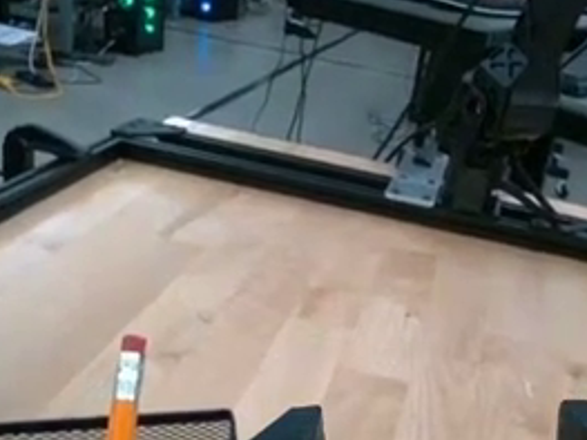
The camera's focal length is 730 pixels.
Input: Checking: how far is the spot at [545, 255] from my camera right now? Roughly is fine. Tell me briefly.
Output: It's 69 centimetres away.
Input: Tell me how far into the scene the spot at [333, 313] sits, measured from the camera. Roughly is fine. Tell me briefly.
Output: The depth is 54 centimetres.
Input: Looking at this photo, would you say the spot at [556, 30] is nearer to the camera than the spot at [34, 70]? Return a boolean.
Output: true
